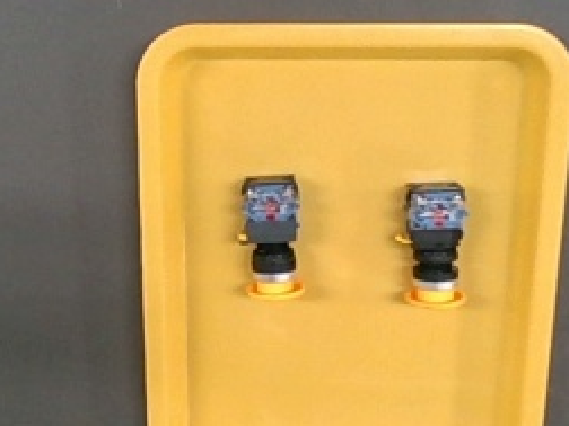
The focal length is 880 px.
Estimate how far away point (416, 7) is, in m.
0.544
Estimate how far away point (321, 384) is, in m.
0.612
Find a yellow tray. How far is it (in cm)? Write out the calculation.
Location: (333, 400)
Edge pixels: (143, 270), (556, 270)
Span in pixels = 556 − 143 = 413 px
Actual span ≈ 26.3 cm
Distance = focal length × actual span / span in pixels = 880 × 26.3 / 413 = 56.0 cm
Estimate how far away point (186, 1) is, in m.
0.557
